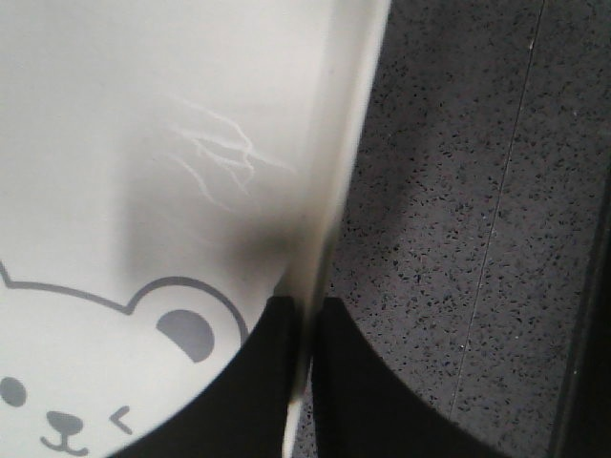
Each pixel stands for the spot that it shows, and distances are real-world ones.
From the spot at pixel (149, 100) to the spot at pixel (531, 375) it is 24.8 centimeters.
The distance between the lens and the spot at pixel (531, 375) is 26.4 centimeters.
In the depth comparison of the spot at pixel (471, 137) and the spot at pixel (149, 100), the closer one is the spot at pixel (149, 100).
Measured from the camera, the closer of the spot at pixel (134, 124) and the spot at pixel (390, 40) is the spot at pixel (134, 124).
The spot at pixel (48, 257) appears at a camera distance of 13.5 centimeters.
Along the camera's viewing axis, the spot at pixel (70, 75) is 12.2 centimeters out.
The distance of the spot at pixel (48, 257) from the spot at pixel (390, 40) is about 21.6 centimeters.
